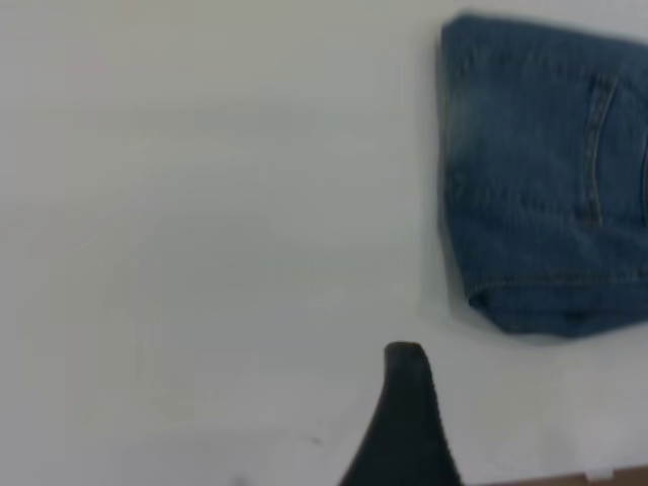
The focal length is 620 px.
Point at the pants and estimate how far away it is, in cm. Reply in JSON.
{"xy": [547, 182], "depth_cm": 44.7}
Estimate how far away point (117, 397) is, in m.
0.381
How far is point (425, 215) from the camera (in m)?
0.456
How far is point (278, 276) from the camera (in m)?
0.423
